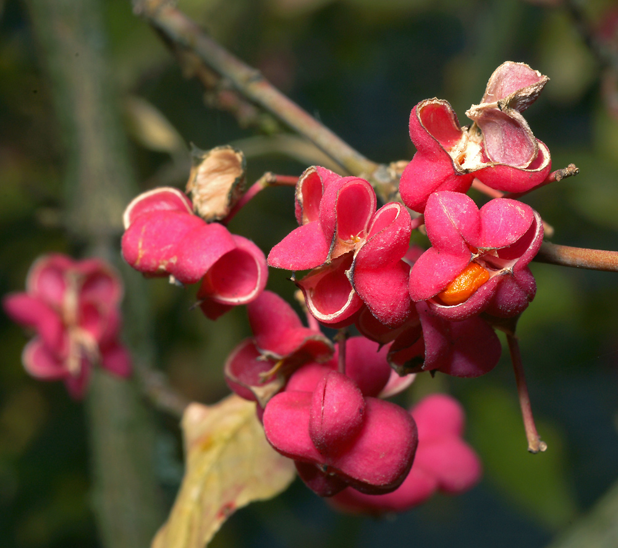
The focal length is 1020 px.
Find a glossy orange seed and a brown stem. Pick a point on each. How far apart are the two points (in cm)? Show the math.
Glossy orange seed: at (463, 285), depth ≈ 9.1 cm
Brown stem: at (524, 398), depth ≈ 9.9 cm
Offset across the image ≈ 1.3 cm
Depth offset = 9.9 - 9.1 = 0.8 cm
Straight-line distance = √(offset across the image² + depth offset²) = √(1.3² + 0.8²) = 1.5 cm
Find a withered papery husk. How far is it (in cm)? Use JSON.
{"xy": [215, 181], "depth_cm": 10.6}
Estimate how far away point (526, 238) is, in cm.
9.1
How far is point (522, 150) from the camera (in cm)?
9.2
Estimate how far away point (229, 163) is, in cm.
10.6
